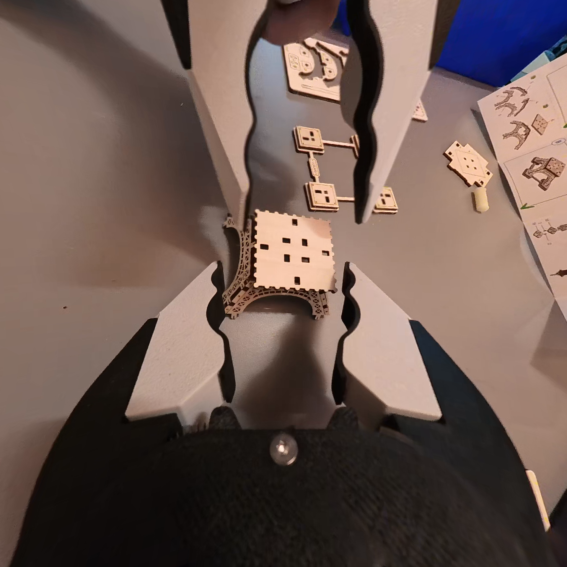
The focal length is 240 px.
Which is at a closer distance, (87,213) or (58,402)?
(58,402)

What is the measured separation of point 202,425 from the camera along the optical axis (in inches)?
2.75

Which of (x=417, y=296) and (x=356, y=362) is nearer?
(x=356, y=362)

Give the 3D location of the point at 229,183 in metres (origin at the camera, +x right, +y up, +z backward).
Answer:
(-0.024, 0.045, -0.108)

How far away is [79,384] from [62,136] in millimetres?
154

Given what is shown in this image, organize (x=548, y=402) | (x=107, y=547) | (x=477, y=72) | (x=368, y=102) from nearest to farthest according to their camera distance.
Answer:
(x=107, y=547), (x=368, y=102), (x=548, y=402), (x=477, y=72)

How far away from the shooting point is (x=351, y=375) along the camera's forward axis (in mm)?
69

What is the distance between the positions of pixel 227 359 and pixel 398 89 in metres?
0.120

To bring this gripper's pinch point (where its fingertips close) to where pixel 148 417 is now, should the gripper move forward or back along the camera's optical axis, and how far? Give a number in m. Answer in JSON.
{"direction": "back", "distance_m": 0.093}

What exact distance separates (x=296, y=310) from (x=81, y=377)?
0.390 ft

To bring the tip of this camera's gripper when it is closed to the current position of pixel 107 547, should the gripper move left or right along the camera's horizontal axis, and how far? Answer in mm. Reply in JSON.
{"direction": "left", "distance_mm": 28}

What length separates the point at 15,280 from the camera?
12.2 cm

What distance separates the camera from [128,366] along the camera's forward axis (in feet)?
0.232

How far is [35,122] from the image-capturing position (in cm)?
15.1

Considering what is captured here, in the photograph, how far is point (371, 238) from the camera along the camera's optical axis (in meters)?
0.196

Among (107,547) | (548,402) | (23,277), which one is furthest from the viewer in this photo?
(548,402)

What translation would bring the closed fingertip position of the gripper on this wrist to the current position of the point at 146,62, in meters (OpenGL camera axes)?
(-0.110, 0.163, -0.038)

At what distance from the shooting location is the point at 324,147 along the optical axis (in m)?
0.215

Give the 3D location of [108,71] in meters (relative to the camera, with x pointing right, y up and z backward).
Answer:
(-0.131, 0.159, -0.178)

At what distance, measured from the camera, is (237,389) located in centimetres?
13.4

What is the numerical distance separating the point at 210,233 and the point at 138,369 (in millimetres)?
107

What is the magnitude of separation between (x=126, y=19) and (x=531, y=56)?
47.8 centimetres

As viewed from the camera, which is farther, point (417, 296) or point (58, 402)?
point (417, 296)

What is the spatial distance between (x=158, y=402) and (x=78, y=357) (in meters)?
0.091

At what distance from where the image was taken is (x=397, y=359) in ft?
0.242

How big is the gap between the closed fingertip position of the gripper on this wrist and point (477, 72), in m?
0.426

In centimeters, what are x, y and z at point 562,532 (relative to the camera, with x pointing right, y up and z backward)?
(17.4, -15.5, -14.8)
